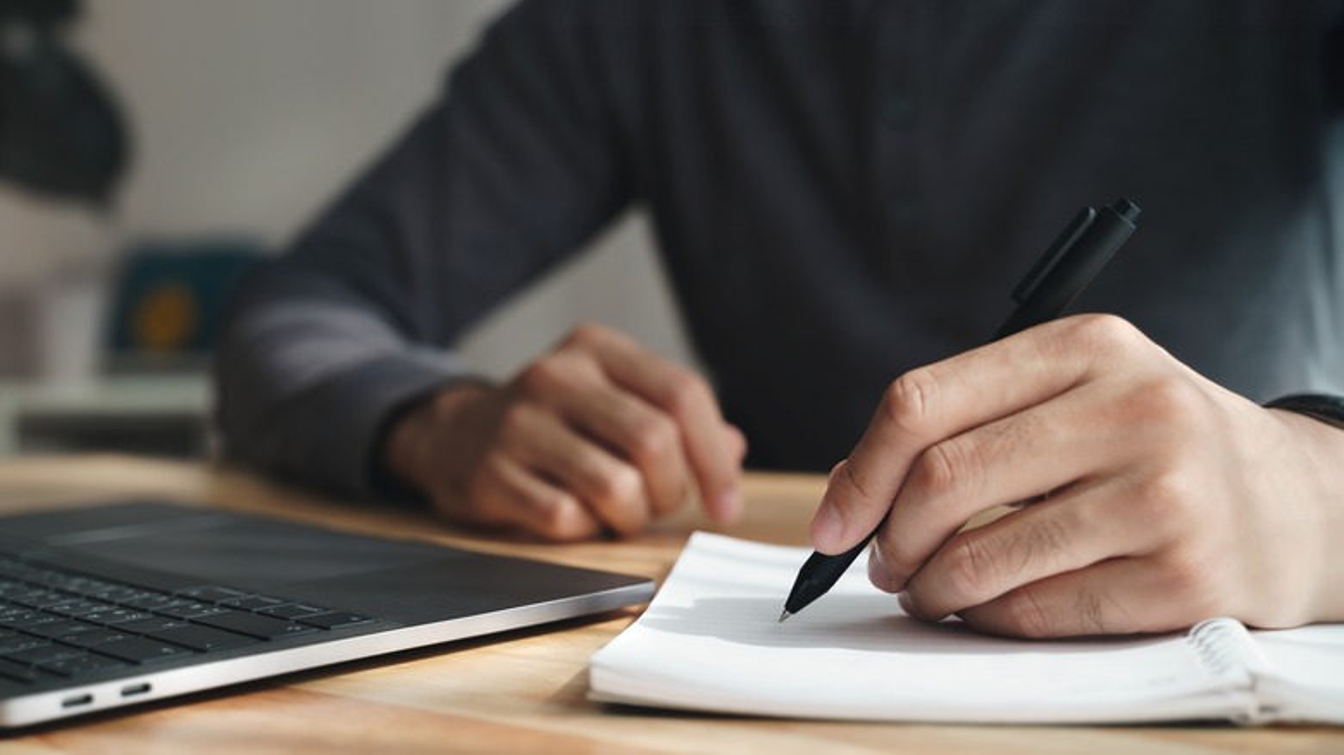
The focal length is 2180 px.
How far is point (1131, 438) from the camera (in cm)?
56.8
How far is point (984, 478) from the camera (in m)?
0.569
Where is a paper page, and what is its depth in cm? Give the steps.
Pixel: (881, 657)
Endpoints: (612, 642), (1248, 698)
Size in pixels = sqrt((1248 - 612)^2 + (698 - 642)^2) = 638 px
Actual size ≈ 16.0 cm
Depth = focal length * actual size / size in pixels = 2180 * 16.0 / 638 = 54.7 cm
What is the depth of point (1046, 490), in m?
0.573
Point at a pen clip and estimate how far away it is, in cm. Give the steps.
Pixel: (1055, 254)
Endpoints: (1014, 300), (1093, 209)
Size in pixels = sqrt((1093 - 1014)^2 + (300 - 209)^2) = 121 px
Actual size ≈ 3.3 cm
Depth = focal length * actual size / size in pixels = 2180 * 3.3 / 121 = 59.5 cm
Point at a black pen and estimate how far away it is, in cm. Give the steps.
Pixel: (1027, 312)
Endpoints: (783, 619), (1120, 202)
Size in pixels = sqrt((1120 - 783)^2 + (619 - 202)^2) = 536 px
Actual size ≈ 14.6 cm
Depth = focal length * actual size / size in pixels = 2180 * 14.6 / 536 = 59.4 cm
